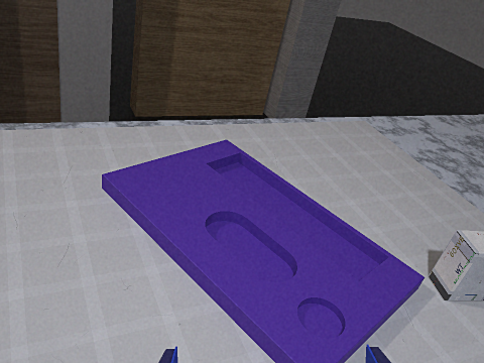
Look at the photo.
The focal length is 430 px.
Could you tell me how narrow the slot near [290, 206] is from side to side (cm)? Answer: 4cm
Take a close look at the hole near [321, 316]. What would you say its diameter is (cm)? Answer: 3cm
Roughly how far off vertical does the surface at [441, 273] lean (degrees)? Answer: 0 deg
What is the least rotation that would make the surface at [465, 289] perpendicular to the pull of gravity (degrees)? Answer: 90 deg
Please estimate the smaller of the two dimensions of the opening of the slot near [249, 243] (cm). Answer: 4cm
